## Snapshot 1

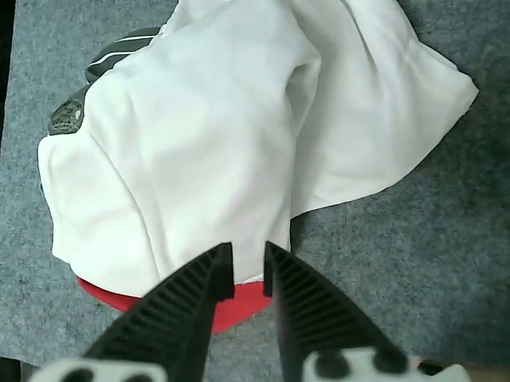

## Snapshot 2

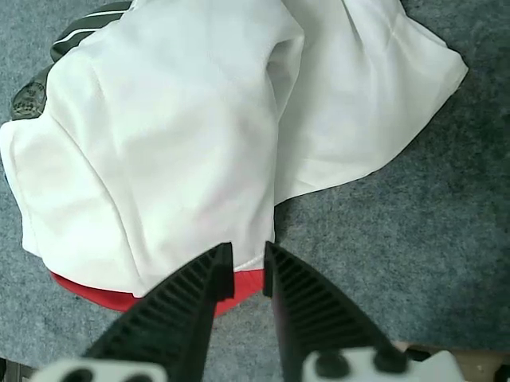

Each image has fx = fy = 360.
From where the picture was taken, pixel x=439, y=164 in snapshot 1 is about twenty-five centimetres away.
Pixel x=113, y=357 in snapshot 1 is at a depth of eight centimetres.
